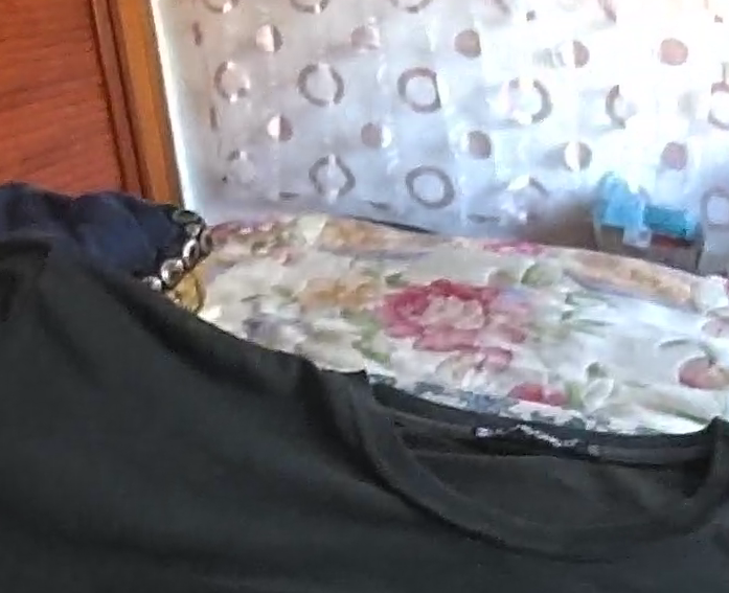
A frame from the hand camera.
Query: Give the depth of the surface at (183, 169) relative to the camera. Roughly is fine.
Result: 226 centimeters
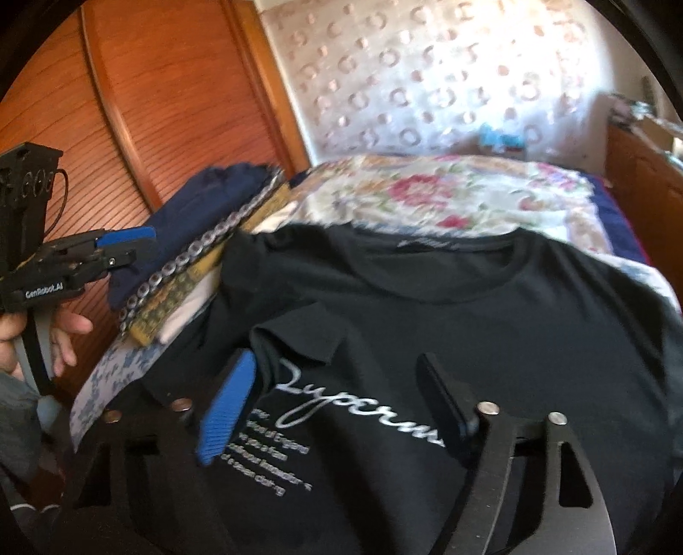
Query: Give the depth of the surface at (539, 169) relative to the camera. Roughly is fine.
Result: 80 centimeters
